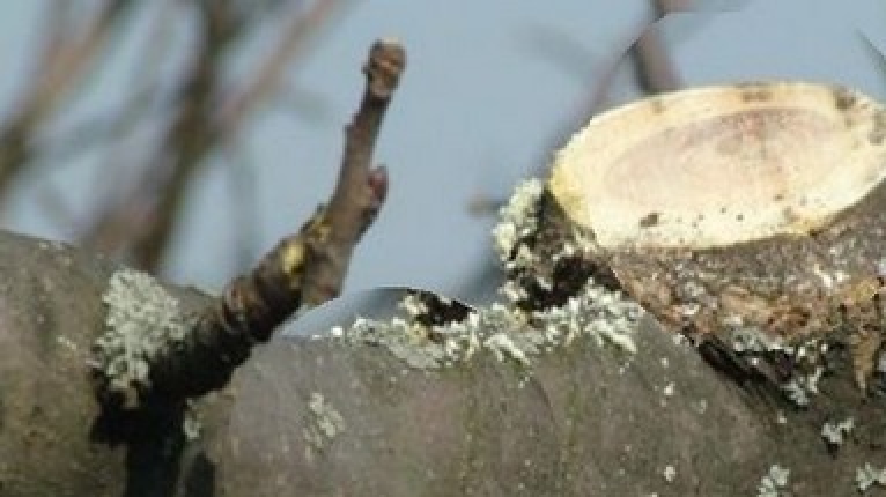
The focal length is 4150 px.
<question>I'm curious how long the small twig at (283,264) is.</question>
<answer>2.7 inches, roughly.</answer>
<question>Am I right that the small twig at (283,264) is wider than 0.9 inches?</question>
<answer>No.</answer>
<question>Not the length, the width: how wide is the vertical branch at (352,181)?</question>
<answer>Probably around 0.3 inches.</answer>
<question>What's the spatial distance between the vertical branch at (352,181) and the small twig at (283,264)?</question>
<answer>approx 0.7 inches</answer>
